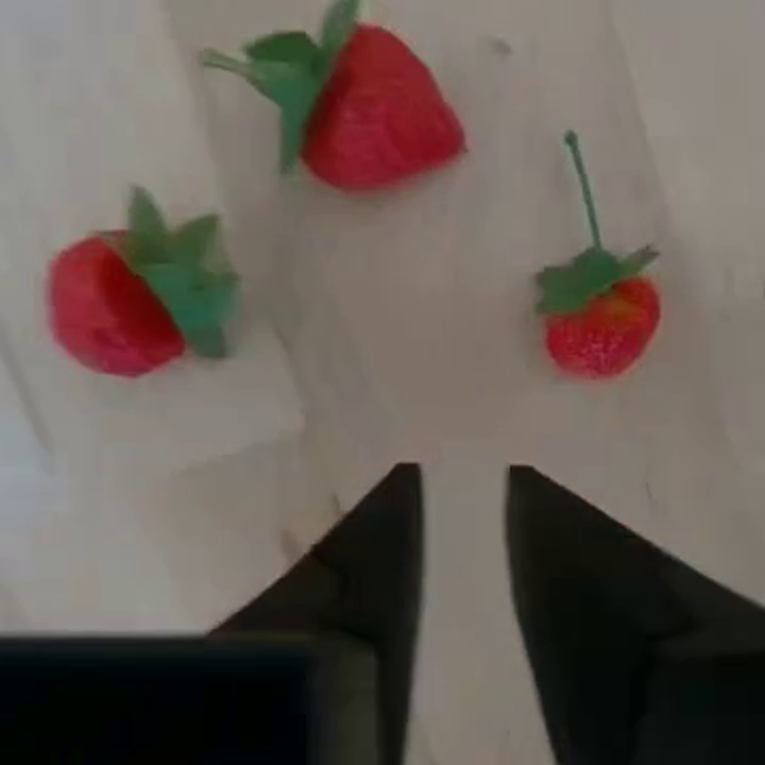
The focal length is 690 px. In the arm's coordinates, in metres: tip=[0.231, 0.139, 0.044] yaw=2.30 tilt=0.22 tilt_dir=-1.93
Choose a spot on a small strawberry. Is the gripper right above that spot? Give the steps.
Small strawberry: at (372, 128)
Going straight down, the gripper lands at: (473, 418)
Gap right in the picture ≈ -0.019 m
Gap up in the picture ≈ 0.061 m
Picture right, in the arm's axes = (cos(yaw), sin(yaw)) = (cos(2.30), sin(2.30)) = (-0.666, 0.746)
Picture up, in the arm's axes = (-sin(yaw), cos(yaw)) = (-0.746, -0.666)
Move = gap right * picture right + gap up * picture up = -0.019 * (-0.666, 0.746) + 0.061 * (-0.746, -0.666) = (-0.033, -0.055) m
Goal = tip + move = (0.231, 0.139) + (-0.033, -0.055) = (0.198, 0.084) m
Length of the move = sqrt((-0.033)^2 + (-0.055)^2) = 0.064 m
Lined up (within 0.02 m)? 0.064 >= 0.02, so no
